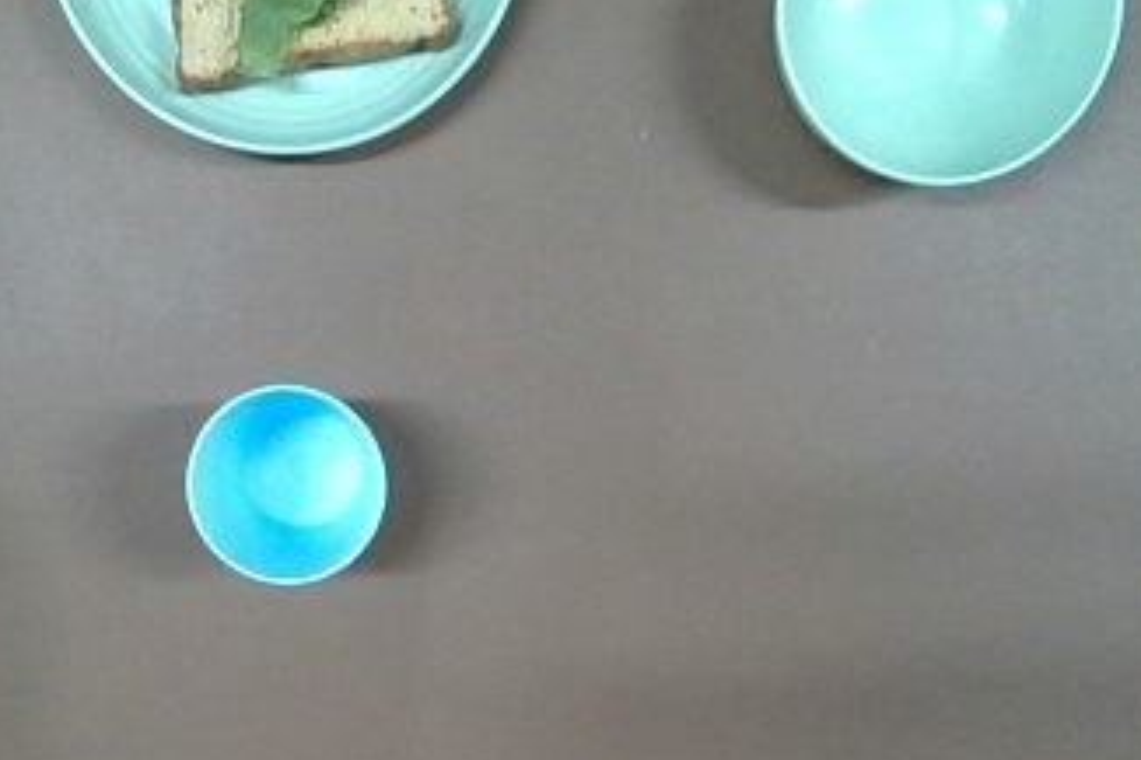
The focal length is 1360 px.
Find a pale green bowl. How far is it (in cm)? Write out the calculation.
Pixel: (946, 19)
Opposite edges: (778, 3), (1121, 3)
Size in the image = 1121 - 778 = 343 px
Actual size: about 13.1 cm
Depth = focal length * actual size / size in the image = 1360 * 13.1 / 343 = 51.9 cm
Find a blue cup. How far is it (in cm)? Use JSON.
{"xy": [285, 467], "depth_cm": 60.1}
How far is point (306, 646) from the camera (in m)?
0.617
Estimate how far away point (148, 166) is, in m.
0.583
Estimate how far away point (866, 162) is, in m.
0.525
